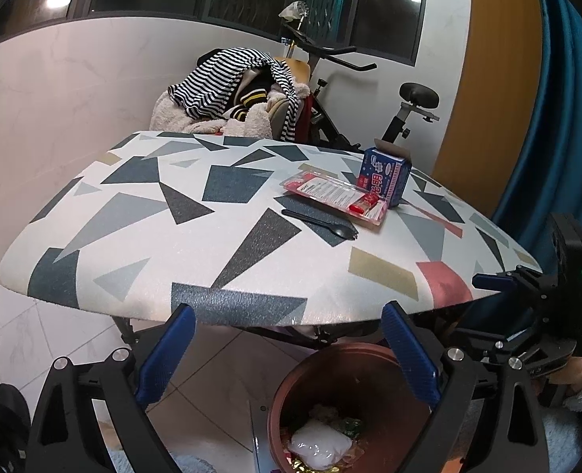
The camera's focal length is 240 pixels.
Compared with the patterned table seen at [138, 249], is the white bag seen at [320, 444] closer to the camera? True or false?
false
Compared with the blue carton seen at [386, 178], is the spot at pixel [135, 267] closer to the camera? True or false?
true
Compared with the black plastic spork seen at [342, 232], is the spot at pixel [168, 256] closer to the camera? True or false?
true
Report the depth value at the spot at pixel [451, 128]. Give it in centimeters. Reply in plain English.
From the lens, the spot at pixel [451, 128] is about 65.0 cm away.
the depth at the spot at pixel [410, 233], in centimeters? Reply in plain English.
The z-distance from the camera to the spot at pixel [410, 233] is 34.4 cm.
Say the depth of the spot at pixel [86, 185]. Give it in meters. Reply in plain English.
The z-distance from the camera to the spot at pixel [86, 185] is 0.294 m.
